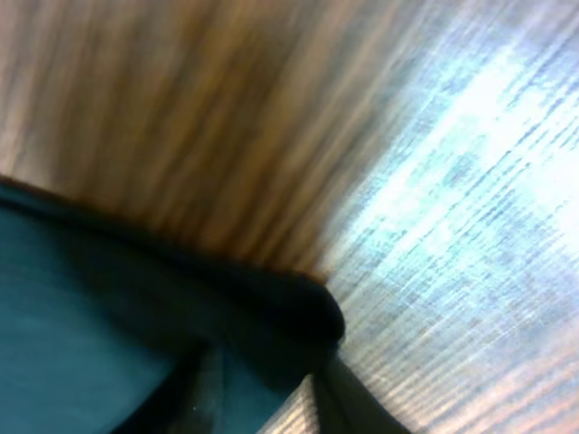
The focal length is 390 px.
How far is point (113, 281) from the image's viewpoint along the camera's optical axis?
79 mm

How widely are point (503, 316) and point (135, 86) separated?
8.9 cm

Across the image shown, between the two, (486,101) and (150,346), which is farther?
(150,346)

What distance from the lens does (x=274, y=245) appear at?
0.08 meters

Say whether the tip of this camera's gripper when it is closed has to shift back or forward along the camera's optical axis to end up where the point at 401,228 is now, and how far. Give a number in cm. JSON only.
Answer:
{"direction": "back", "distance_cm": 1.8}

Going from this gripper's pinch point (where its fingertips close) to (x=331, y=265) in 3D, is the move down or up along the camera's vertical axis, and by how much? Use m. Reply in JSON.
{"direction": "up", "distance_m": 0.024}

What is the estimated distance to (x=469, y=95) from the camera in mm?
63

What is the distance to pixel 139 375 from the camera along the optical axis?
0.10 meters

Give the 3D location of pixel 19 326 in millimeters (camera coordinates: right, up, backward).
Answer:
(-62, -25, -86)

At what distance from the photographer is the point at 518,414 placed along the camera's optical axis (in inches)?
4.42

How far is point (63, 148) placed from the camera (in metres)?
0.06

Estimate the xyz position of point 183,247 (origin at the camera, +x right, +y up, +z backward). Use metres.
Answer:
(-0.021, -0.006, -0.076)

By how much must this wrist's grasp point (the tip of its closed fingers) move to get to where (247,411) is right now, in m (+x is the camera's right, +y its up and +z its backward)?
(-0.004, -0.018, -0.009)

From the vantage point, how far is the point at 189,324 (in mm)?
86

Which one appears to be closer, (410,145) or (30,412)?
(410,145)

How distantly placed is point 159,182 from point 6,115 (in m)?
0.03

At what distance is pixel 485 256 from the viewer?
81 millimetres

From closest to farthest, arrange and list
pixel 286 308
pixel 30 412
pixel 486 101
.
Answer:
pixel 486 101, pixel 286 308, pixel 30 412

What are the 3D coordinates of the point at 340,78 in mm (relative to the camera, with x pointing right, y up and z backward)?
(8, 21, -61)

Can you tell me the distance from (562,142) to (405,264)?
3.4cm

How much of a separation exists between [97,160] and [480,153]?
0.07 metres

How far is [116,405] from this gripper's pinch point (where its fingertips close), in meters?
0.04

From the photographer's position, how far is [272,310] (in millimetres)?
84

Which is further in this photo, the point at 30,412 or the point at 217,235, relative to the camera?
the point at 30,412

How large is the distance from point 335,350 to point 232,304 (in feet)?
0.08

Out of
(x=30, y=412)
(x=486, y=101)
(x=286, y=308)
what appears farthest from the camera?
(x=30, y=412)
